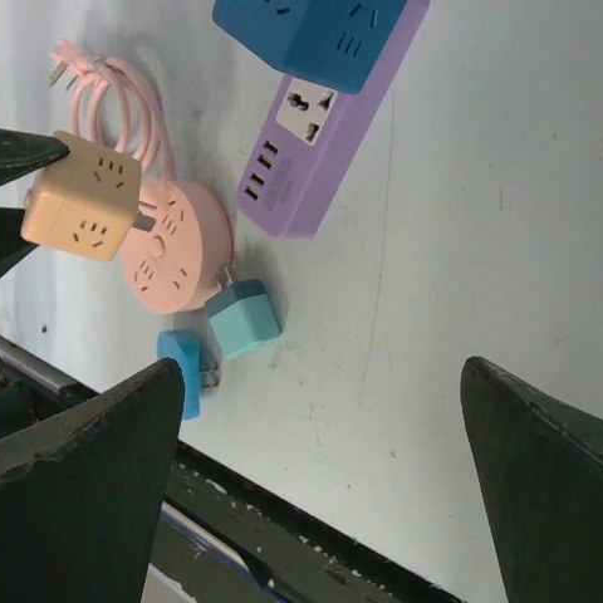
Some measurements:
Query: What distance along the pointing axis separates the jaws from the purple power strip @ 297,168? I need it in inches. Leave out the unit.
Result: 7.1
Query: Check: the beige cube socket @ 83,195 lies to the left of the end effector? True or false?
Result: true
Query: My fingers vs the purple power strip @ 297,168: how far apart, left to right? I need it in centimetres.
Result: left: 1.4
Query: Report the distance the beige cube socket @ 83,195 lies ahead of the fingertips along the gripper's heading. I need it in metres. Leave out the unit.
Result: 0.172
